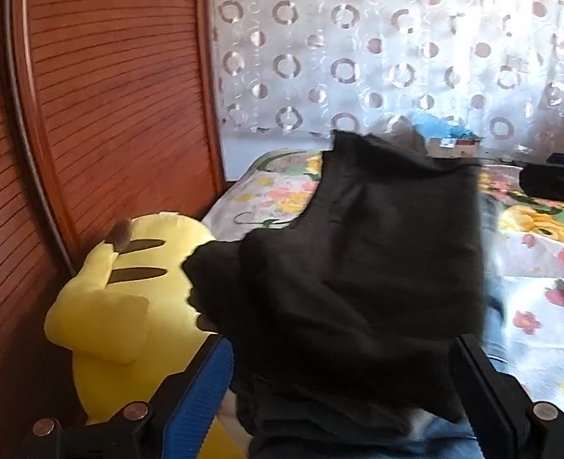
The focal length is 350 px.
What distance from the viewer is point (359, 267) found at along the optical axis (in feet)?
0.597

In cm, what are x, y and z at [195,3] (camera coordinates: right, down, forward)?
(-28.1, -66.2, 86.4)

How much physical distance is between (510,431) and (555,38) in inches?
90.37

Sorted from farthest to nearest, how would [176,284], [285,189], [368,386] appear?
[285,189] → [176,284] → [368,386]

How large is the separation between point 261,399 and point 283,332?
58 millimetres

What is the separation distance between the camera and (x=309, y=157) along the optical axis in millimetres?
1302

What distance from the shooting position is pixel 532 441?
5.1 cm

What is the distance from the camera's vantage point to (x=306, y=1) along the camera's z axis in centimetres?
165.9

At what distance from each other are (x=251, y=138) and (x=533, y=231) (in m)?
1.692

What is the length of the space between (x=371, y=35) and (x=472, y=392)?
1.998 m

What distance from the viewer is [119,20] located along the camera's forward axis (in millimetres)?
593

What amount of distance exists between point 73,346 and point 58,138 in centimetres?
35.0

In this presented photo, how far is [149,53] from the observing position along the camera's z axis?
2.383ft

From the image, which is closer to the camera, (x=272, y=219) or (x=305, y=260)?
(x=305, y=260)

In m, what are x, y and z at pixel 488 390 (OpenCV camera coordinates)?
(0.049, 0.039, 0.069)

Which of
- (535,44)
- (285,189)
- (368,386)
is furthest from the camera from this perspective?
(535,44)

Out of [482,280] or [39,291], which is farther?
[39,291]

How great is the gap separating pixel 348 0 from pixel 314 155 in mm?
1034

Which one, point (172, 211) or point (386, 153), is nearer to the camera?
point (386, 153)

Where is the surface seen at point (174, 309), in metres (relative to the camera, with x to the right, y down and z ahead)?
(-0.136, 0.096, 0.416)

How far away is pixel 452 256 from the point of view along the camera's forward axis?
0.572 ft

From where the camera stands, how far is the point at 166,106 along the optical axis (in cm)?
84.3

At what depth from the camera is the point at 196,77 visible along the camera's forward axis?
965mm
